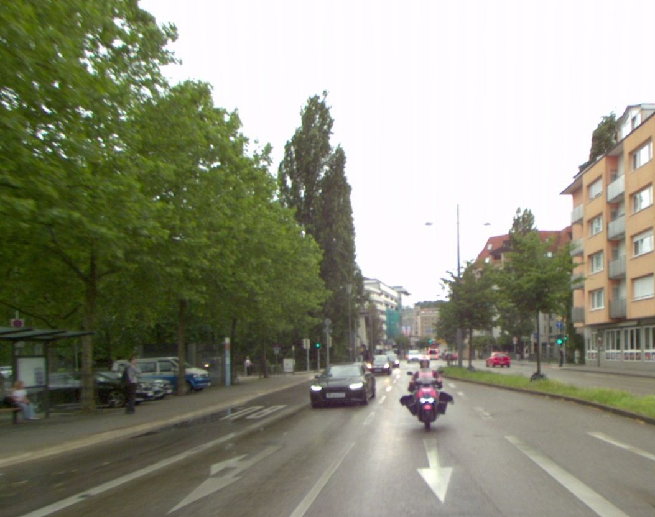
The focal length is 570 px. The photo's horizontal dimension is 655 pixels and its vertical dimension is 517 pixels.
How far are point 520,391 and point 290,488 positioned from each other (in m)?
15.2

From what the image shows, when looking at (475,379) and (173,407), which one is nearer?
(173,407)

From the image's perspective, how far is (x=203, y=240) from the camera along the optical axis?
19.2 m

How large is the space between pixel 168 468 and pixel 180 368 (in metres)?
20.4

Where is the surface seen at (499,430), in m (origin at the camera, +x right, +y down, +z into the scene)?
(3.75, 3.66, 11.38)

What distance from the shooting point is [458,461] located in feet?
27.0

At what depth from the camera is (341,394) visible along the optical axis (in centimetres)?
1838

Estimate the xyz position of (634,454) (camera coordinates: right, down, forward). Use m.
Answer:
(4.72, 2.95, 7.76)

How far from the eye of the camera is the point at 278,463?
940 centimetres

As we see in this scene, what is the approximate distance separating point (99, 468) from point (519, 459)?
7.27 m

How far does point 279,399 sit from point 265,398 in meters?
1.39

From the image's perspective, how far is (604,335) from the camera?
141 ft

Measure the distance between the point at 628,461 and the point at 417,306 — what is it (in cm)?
5344

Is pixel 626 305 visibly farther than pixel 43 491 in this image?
Yes

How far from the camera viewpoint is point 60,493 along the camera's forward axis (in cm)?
804

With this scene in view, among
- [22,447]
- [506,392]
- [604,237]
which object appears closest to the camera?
[22,447]

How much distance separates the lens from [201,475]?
8907 mm

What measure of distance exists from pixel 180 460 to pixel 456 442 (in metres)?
5.17

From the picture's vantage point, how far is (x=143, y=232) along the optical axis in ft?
50.8

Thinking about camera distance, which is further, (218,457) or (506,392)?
(506,392)

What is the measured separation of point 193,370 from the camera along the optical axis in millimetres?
29515

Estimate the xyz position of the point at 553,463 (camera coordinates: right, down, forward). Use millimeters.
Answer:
(3374, 2993, 7638)

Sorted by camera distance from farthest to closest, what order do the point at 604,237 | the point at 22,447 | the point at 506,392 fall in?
the point at 604,237 → the point at 506,392 → the point at 22,447
